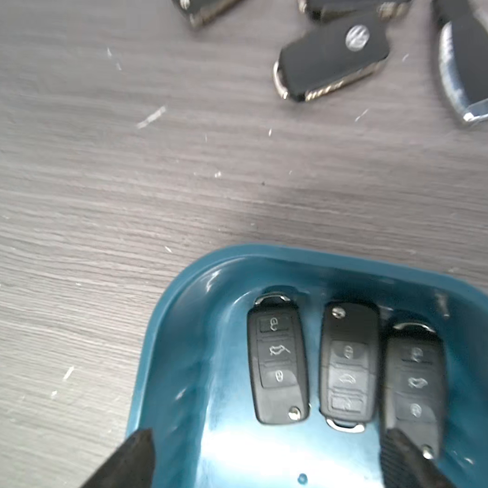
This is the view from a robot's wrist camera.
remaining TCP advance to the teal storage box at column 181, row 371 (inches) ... 2.5
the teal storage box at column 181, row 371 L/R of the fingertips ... left
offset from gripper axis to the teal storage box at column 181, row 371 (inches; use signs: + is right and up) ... (-2.1, -1.4)
